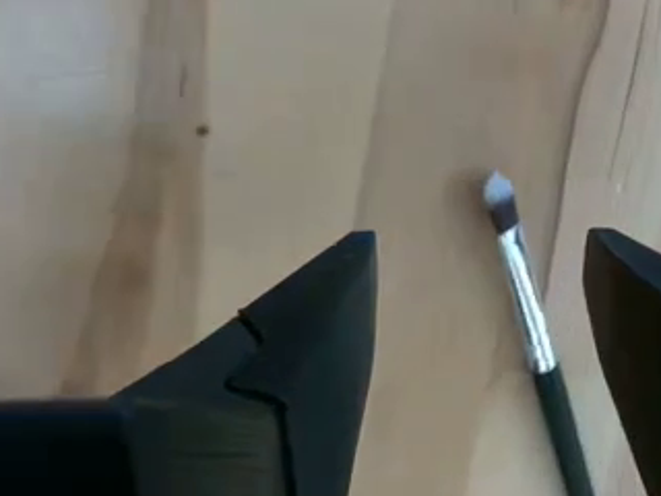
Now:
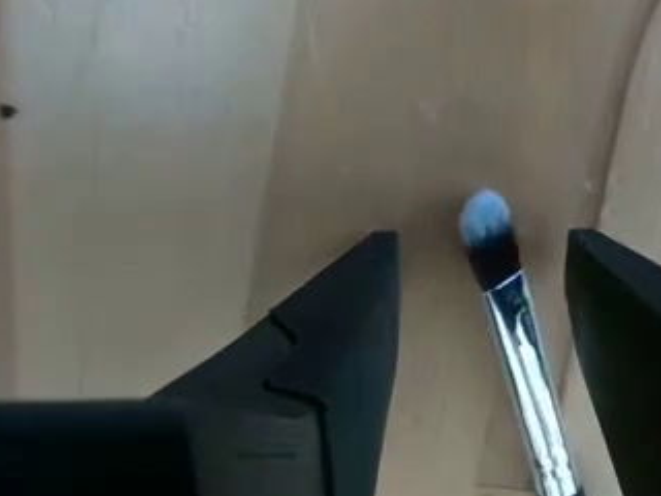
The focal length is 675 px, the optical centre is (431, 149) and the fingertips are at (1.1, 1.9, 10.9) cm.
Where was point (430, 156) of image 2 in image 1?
[461, 146]
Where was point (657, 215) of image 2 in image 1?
[597, 187]
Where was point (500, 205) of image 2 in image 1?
[507, 183]
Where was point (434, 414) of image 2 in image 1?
[467, 321]
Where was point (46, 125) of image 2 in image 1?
[227, 140]
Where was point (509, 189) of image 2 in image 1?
[509, 169]
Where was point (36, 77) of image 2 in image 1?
[222, 109]
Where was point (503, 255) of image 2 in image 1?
[508, 211]
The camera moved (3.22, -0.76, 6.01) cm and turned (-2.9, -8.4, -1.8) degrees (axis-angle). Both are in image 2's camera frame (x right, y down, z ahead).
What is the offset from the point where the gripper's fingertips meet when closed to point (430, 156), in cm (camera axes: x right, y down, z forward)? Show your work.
Match in image 1: (461, 146)
Lens distortion: small
With the camera's turn undone = (461, 146) rotated by (2.9, 8.4, 1.8) degrees = (562, 114)
Shift in x = 562 - 430 = 132 px
Pixels from centre = 562 - 431 = 131 px
Depth = (focal length * move right - pixels from centre * move ahead) / shift = (675 * 3.22 - 131 * 6.01) / 132 = (2173.5 - 787.31) / 132 = 1386.19 / 132 = 10.5 cm
Right of the camera = (x - centre x) * depth / focal length = (430 - 431) * 10.5 / 675 = 0.0 cm
Down from the camera = (y - centre y) * depth / focal length = (156 - 149) * 10.5 / 675 = 0.1 cm
Offset = (right, down, depth) - fingertips = (0.0, 0.1, 10.5) - (1.1, 1.9, 10.9) = (-1.1, -1.8, -0.4) cm
Is that point where the fingertips would close? maybe
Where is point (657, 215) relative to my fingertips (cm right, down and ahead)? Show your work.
Match in image 1: (597, 187)
Lens distortion: small
With the camera's turn undone = (597, 187) rotated by (2.9, 8.4, 1.8) degrees = (705, 161)
Shift in y = 161 - 215 = -54 px
Pixels from centre = 161 - 149 = 12 px
Depth = (focal length * move down - pixels from centre * move ahead) / shift = (675 * (-0.76) - 12 * 6.01) / (-54) = (-513 - 72.12) / (-54) = -585.12 / (-54) = 10.8 cm
Right of the camera = (x - centre x) * depth / focal length = (657 - 431) * 10.8 / 675 = 3.6 cm
Down from the camera = (y - centre y) * depth / focal length = (215 - 149) * 10.8 / 675 = 1.1 cm
Offset = (right, down, depth) - fingertips = (3.6, 1.1, 10.8) - (1.1, 1.9, 10.9) = (2.5, -0.8, -0.1) cm
Is that point where the fingertips would close? maybe
